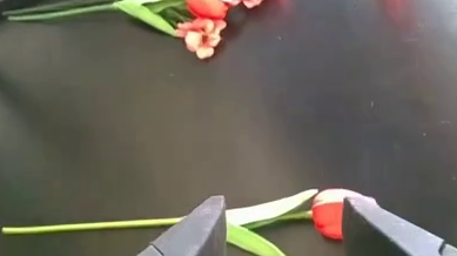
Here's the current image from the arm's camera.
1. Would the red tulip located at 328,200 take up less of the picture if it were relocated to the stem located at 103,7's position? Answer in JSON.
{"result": "yes"}
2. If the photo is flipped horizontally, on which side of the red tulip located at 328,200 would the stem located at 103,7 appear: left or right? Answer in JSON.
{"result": "right"}
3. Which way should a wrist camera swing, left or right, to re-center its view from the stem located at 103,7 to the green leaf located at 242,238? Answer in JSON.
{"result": "right"}
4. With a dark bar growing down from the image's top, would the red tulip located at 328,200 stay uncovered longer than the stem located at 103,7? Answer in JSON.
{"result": "yes"}
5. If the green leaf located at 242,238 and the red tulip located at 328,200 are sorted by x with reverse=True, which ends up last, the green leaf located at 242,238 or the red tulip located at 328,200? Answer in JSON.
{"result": "the green leaf"}
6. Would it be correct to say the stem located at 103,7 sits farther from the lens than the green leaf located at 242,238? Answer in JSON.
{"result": "yes"}
